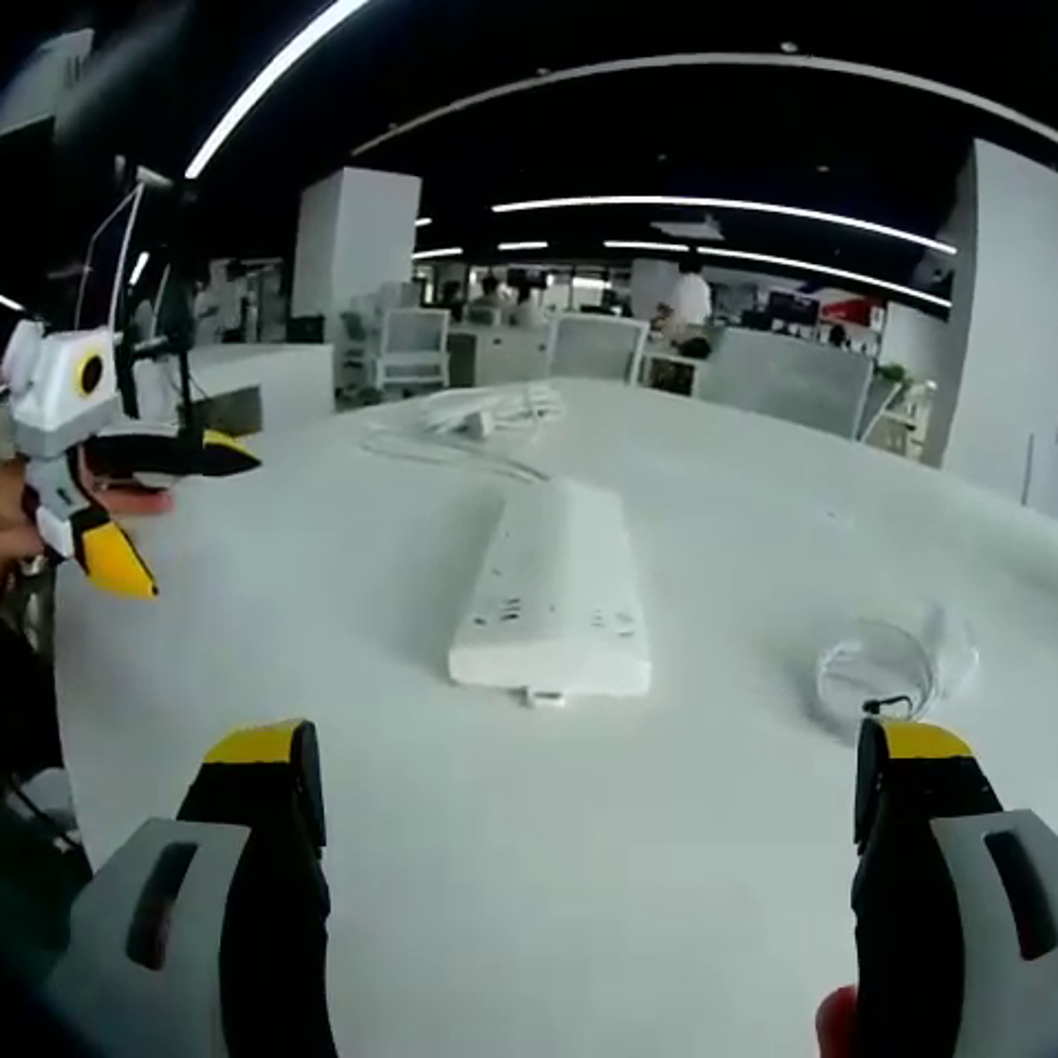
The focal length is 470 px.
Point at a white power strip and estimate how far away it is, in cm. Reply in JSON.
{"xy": [554, 622], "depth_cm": 20.4}
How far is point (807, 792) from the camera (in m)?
0.160
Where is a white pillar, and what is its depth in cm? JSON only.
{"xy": [358, 219], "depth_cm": 351.2}
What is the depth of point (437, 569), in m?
0.297
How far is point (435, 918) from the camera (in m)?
0.103
